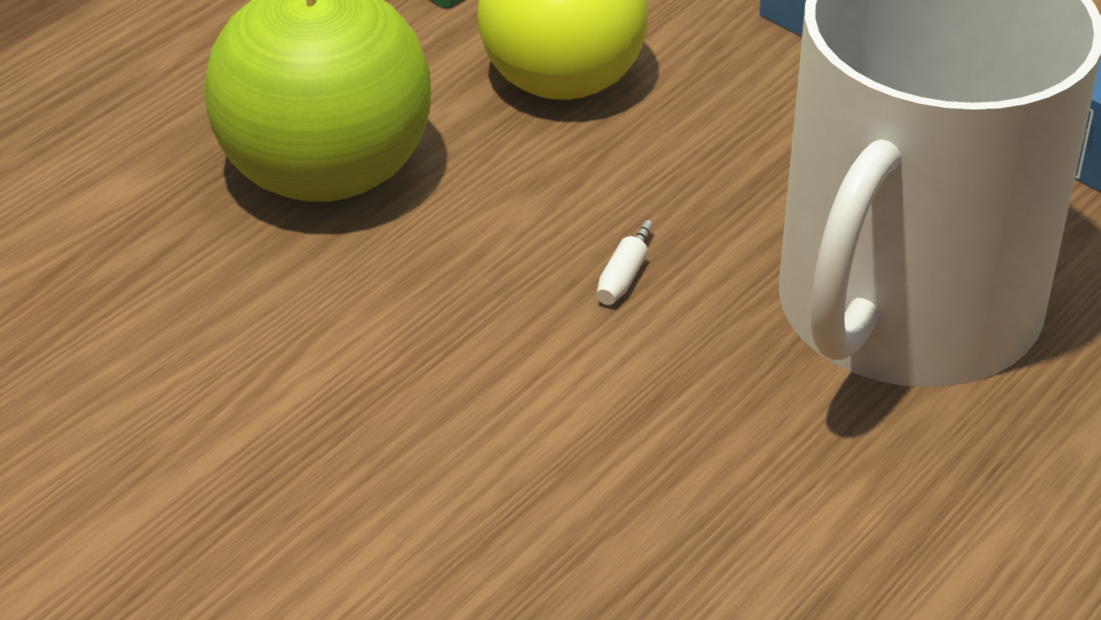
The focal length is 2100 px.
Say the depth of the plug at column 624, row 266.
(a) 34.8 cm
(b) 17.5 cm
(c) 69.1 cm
(c) 69.1 cm
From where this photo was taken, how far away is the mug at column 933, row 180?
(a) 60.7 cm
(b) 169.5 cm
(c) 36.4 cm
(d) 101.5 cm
(a) 60.7 cm
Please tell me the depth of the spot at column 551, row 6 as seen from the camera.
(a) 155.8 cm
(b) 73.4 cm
(b) 73.4 cm
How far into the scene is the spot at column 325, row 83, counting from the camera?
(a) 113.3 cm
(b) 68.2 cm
(b) 68.2 cm
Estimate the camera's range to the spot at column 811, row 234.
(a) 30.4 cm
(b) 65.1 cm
(b) 65.1 cm
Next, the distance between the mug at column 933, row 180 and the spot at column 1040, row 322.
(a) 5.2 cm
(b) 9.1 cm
(b) 9.1 cm
